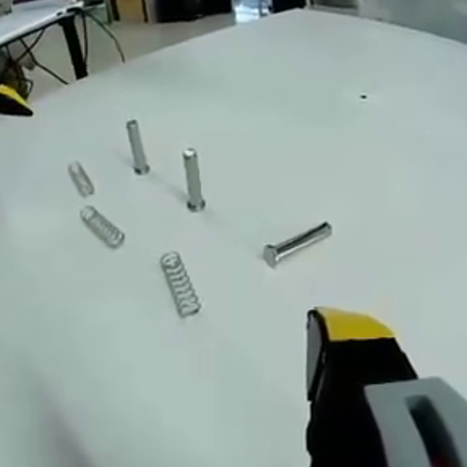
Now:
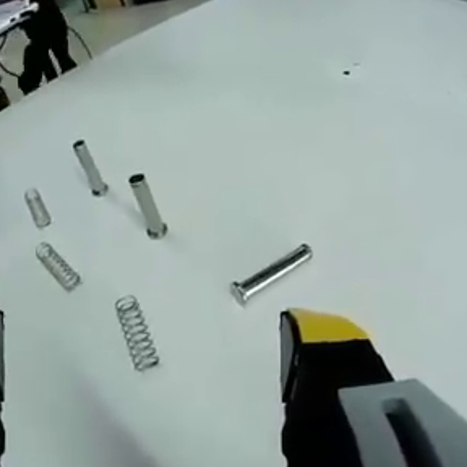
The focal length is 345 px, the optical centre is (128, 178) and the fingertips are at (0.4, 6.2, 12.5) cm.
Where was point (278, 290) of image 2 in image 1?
[303, 257]
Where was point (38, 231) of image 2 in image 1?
[81, 198]
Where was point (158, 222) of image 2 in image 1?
[198, 197]
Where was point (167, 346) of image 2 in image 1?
[206, 298]
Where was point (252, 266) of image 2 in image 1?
[280, 238]
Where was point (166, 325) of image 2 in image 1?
[205, 280]
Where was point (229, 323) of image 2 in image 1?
[261, 282]
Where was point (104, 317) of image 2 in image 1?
[148, 271]
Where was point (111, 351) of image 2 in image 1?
[154, 299]
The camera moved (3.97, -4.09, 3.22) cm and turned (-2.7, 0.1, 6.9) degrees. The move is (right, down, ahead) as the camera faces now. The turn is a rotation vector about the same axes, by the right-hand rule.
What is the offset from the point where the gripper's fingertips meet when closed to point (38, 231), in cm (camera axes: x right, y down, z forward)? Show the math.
Match in image 1: (81, 198)
Lens distortion: too large to triangulate
Depth by eye ≈ 33.4 cm
Right of the camera ≈ -9.1 cm
Down from the camera ≈ 5.2 cm
From the fingertips = (right, down, depth) - fingertips = (-9.1, 5.2, 33.4) - (0.4, 6.2, 12.5) = (-9.5, -1.0, 20.9) cm
Between the fingers? no
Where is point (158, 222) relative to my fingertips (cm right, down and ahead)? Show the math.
Match in image 1: (198, 197)
Lens distortion: small
Corrected for the turn = (198, 197) rotated by (2.7, -0.1, -6.9) degrees = (198, 172)
Shift in y = 172 - 222 = -50 px
Pixels from centre = 172 - 178 = -6 px
Depth = (focal length * move down - pixels from centre * move ahead) / shift = (345 * (-4.09) - (-6) * 3.22) / (-50) = (-1411.05 - (-19.32)) / (-50) = -1391.73 / (-50) = 27.8 cm
Right of the camera = (x - centre x) * depth / focal length = (158 - 128) * 27.8 / 345 = 2.4 cm
Down from the camera = (y - centre y) * depth / focal length = (222 - 178) * 27.8 / 345 = 3.5 cm
From the fingertips = (right, down, depth) - fingertips = (2.4, 3.5, 27.8) - (0.4, 6.2, 12.5) = (2.0, -2.7, 15.3) cm
Between the fingers? no
